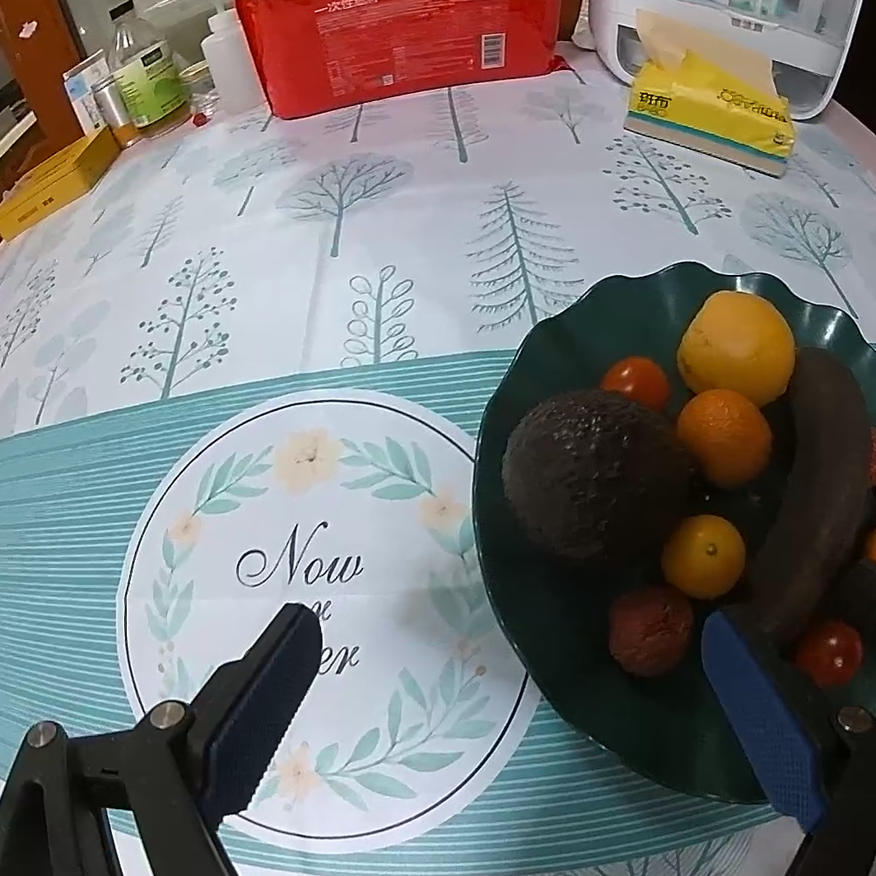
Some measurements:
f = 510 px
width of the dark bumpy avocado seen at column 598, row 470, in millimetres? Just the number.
63
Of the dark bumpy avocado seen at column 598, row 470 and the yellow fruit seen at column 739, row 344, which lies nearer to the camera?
dark bumpy avocado
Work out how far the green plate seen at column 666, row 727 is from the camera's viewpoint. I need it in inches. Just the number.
6.1
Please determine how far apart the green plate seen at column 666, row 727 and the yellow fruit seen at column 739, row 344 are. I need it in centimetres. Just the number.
14.9
